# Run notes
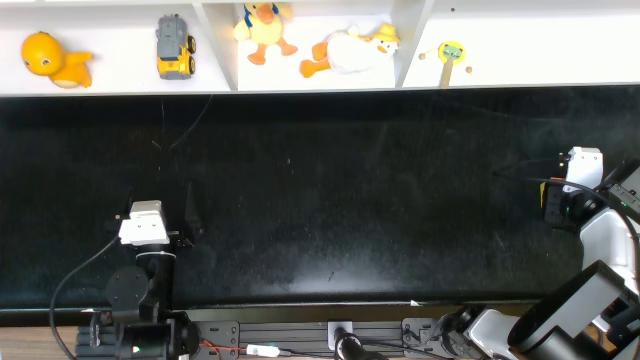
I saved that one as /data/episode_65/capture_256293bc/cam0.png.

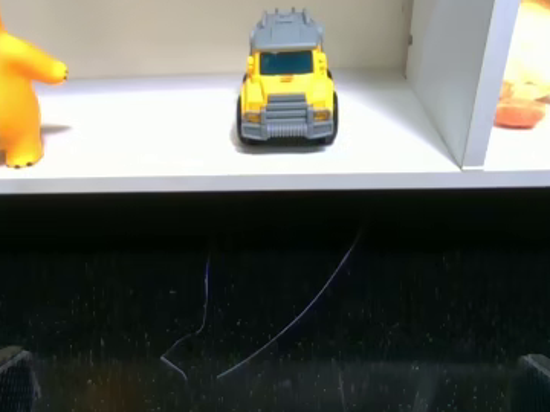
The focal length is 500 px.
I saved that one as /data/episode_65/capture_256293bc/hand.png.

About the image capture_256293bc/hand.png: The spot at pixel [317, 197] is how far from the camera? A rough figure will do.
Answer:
18 in
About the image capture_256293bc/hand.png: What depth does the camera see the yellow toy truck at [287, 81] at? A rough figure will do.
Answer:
12 in
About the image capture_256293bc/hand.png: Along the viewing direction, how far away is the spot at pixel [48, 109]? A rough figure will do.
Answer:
16 in
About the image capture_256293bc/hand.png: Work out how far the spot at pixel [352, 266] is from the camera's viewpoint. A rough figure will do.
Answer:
15 in
